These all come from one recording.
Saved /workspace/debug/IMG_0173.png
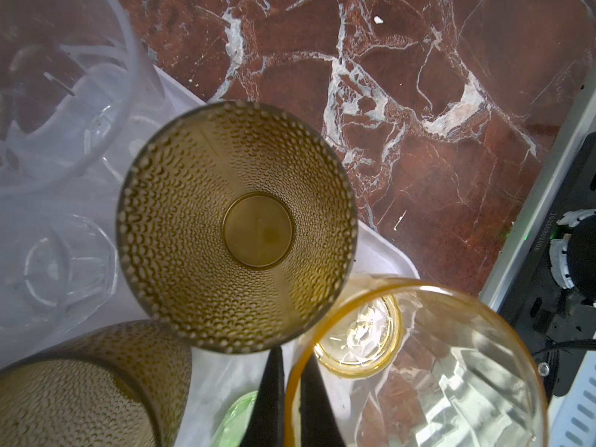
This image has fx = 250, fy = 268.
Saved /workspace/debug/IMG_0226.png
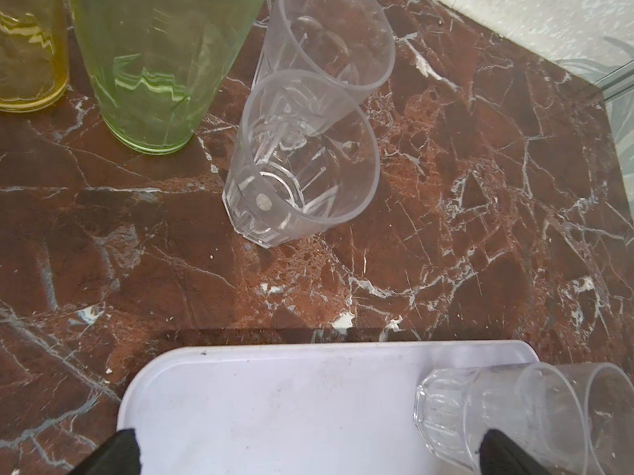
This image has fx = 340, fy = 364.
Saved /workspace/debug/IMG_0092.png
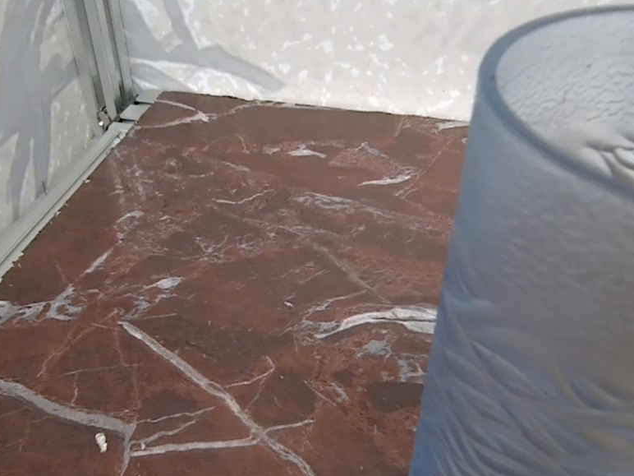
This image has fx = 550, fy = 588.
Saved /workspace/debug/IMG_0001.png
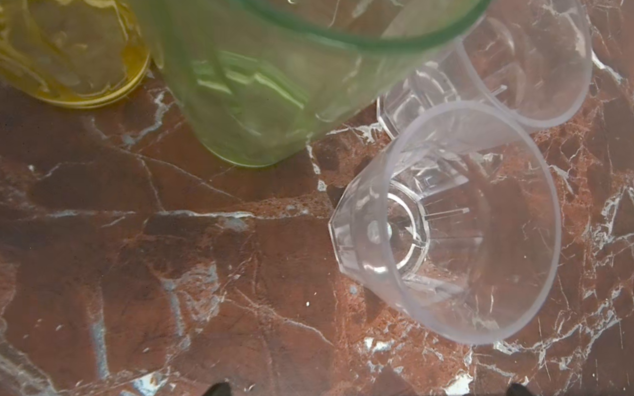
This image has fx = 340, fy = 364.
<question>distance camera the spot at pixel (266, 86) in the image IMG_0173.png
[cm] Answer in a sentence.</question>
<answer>The spot at pixel (266, 86) in the image IMG_0173.png is at a depth of 18.7cm.</answer>
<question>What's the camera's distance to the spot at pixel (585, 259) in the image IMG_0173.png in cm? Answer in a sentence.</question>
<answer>The estimated depth of the spot at pixel (585, 259) in the image IMG_0173.png from the camera is 17.8cm.</answer>
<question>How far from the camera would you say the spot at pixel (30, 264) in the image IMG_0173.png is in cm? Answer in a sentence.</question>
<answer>In camera coordinates, the spot at pixel (30, 264) in the image IMG_0173.png has a depth of 16.2cm.</answer>
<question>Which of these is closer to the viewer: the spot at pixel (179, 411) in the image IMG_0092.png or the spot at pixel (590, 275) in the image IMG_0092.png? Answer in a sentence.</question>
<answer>In the depth comparison of the spot at pixel (179, 411) in the image IMG_0092.png and the spot at pixel (590, 275) in the image IMG_0092.png, the closer one is the spot at pixel (590, 275) in the image IMG_0092.png.</answer>
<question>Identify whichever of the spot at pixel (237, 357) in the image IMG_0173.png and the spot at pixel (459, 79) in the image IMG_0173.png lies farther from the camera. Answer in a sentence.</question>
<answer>Of the spot at pixel (237, 357) in the image IMG_0173.png and the spot at pixel (459, 79) in the image IMG_0173.png, the one with the larger depth is the spot at pixel (459, 79) in the image IMG_0173.png.</answer>
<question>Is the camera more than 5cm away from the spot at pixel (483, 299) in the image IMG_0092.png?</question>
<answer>yes</answer>
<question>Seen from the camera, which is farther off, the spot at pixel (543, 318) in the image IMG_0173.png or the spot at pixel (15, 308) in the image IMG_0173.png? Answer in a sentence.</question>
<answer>Of the two, the spot at pixel (543, 318) in the image IMG_0173.png and the spot at pixel (15, 308) in the image IMG_0173.png, the farther is the spot at pixel (543, 318) in the image IMG_0173.png.</answer>
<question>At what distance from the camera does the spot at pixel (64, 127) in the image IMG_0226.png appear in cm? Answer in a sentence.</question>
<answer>Measured from the camera, the spot at pixel (64, 127) in the image IMG_0226.png is 21.4cm away.</answer>
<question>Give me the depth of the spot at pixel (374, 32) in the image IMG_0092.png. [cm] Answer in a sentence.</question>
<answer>The z-distance from the camera to the spot at pixel (374, 32) in the image IMG_0092.png is 43.6cm.</answer>
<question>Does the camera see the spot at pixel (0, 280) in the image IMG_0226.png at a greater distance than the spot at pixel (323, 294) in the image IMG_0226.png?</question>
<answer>no</answer>
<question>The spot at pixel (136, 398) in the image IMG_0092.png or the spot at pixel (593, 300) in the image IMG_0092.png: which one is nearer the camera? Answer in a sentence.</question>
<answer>Of the two, the spot at pixel (136, 398) in the image IMG_0092.png and the spot at pixel (593, 300) in the image IMG_0092.png, the one nearest the camera is the spot at pixel (593, 300) in the image IMG_0092.png.</answer>
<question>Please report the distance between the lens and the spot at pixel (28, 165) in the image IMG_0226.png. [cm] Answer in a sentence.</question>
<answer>The spot at pixel (28, 165) in the image IMG_0226.png sits 20.0cm from the camera.</answer>
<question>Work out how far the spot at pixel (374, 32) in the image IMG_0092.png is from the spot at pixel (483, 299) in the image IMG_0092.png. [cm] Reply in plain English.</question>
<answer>Straight-line distance, the spot at pixel (374, 32) in the image IMG_0092.png to the spot at pixel (483, 299) in the image IMG_0092.png: 35.5cm.</answer>
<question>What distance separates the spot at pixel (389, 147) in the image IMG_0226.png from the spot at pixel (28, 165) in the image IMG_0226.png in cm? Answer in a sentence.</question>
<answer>Going straight from the spot at pixel (389, 147) in the image IMG_0226.png to the spot at pixel (28, 165) in the image IMG_0226.png covers 28.4cm.</answer>
